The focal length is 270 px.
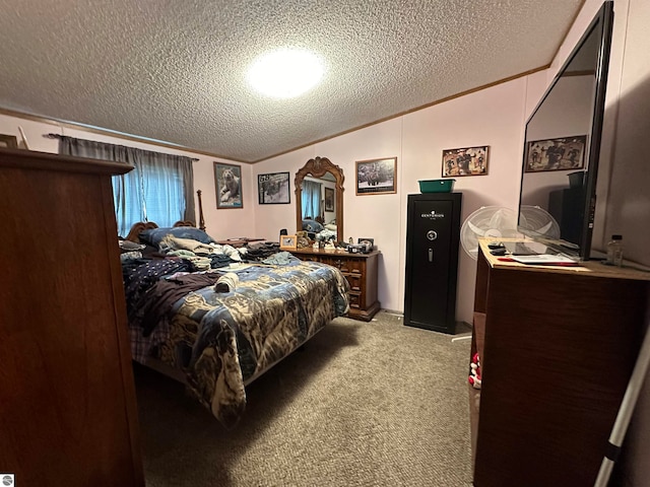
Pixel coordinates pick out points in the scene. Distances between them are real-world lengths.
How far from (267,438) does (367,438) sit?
58 cm

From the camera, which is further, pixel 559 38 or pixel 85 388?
pixel 559 38

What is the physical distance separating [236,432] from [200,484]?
327 mm

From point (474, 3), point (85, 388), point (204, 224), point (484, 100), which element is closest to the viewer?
point (85, 388)

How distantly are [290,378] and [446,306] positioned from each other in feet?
5.78

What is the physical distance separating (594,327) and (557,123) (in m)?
0.98

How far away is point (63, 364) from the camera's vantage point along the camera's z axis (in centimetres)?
77

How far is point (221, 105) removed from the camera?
2619 millimetres

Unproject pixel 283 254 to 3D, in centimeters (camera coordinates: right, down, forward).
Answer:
(-45, 12, 297)

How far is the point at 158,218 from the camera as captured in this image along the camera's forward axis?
3.43 metres

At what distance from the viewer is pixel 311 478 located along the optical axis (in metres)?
1.36

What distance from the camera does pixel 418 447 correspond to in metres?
1.53

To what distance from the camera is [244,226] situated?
458 centimetres

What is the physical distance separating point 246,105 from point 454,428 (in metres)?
3.10

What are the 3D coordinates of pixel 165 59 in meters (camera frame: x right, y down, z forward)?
(-1.09, -1.26, 1.87)

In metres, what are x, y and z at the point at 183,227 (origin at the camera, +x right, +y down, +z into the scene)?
(-1.73, -0.19, 3.35)

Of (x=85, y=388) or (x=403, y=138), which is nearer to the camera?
(x=85, y=388)

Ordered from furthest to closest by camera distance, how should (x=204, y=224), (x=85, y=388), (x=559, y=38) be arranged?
(x=204, y=224) → (x=559, y=38) → (x=85, y=388)

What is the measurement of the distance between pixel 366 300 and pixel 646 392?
2.39 metres

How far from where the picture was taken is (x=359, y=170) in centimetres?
360

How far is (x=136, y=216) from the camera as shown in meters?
3.21

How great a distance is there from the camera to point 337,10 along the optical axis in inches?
63.1

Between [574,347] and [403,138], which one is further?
[403,138]
